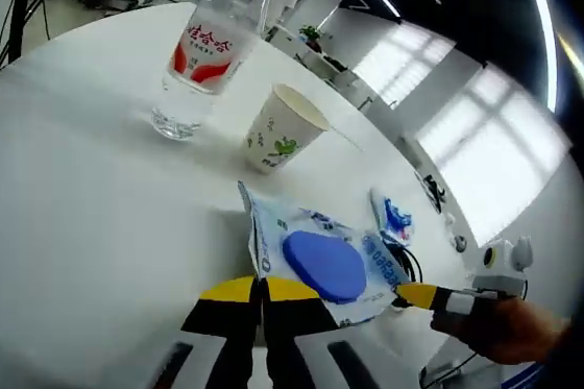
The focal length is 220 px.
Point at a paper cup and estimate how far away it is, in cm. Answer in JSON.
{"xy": [288, 123], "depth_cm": 19.3}
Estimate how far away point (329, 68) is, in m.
3.224
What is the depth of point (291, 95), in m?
0.224
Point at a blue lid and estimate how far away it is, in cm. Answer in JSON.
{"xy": [327, 264], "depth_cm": 18.1}
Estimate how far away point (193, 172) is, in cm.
18.8
